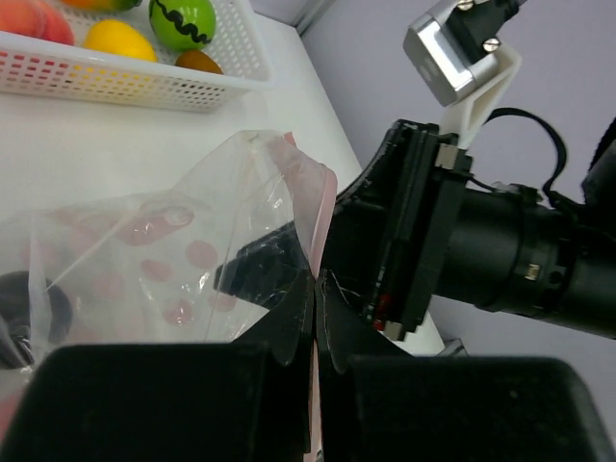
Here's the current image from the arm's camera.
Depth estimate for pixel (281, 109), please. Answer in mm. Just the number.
635
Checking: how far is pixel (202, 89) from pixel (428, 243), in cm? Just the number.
36.6
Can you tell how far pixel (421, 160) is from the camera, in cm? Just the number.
15.0
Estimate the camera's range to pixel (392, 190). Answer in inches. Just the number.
6.4
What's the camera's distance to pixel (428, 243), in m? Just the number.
0.156
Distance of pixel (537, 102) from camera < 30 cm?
No.
